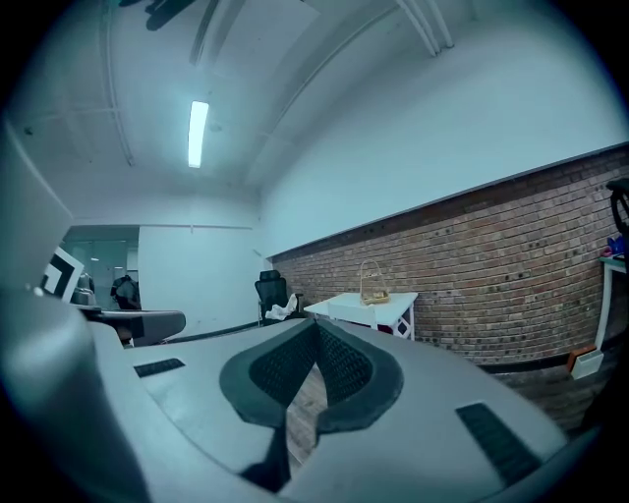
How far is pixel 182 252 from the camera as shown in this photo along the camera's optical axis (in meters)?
2.18

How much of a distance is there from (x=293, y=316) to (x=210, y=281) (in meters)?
1.75

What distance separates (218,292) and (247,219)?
162.8 centimetres

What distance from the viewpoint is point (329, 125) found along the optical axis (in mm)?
1555

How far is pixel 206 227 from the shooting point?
99.40 inches

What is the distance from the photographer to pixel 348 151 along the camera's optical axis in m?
1.39

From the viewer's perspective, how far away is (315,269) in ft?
6.73

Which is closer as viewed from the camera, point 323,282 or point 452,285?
point 452,285

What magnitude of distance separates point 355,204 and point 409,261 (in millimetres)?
714

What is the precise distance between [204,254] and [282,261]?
4.963ft

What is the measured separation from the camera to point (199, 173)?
2360mm

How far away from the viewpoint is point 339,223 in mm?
1538

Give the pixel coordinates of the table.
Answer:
(369, 304)

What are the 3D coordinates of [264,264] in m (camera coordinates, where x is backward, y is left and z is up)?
(-3.156, 1.136, -0.349)

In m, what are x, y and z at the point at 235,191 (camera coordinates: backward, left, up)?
(-2.978, 1.819, 1.292)

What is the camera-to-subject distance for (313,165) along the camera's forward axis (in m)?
1.82

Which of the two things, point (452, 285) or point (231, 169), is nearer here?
point (452, 285)

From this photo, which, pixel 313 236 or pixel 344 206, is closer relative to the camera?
pixel 344 206
